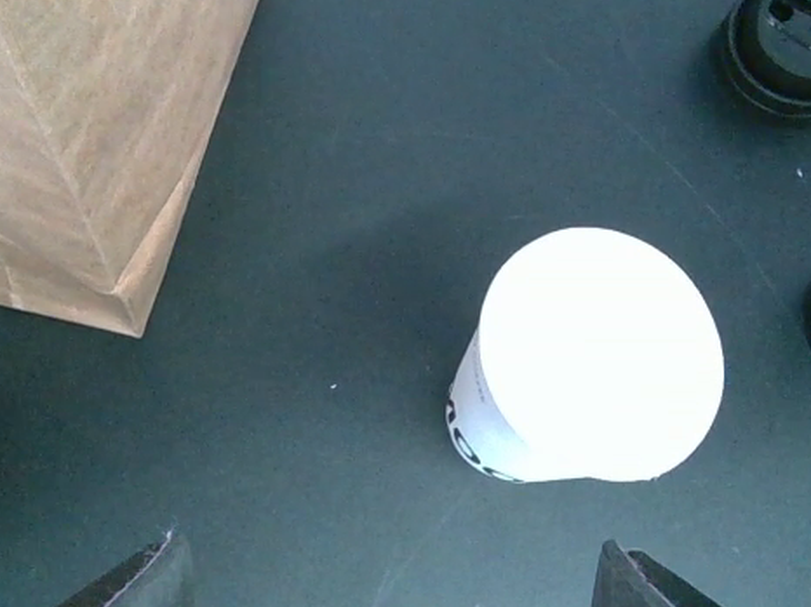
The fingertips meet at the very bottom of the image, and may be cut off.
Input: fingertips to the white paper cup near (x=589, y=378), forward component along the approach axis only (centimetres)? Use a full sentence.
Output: The approach-axis offset between the TCP and the white paper cup near (x=589, y=378) is 12.6 cm.
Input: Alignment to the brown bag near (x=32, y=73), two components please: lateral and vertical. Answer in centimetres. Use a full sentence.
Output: Lining up the fingers on the brown bag near (x=32, y=73) means moving them 8.4 cm to the left and 6.1 cm up.
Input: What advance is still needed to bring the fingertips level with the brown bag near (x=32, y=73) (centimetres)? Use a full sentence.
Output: The gripper's remaining advance to be level with the brown bag near (x=32, y=73) is 9.3 cm.
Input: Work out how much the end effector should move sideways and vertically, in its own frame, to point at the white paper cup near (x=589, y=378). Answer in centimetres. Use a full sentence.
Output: Move the gripper 6.2 cm to the right and 3.5 cm down.
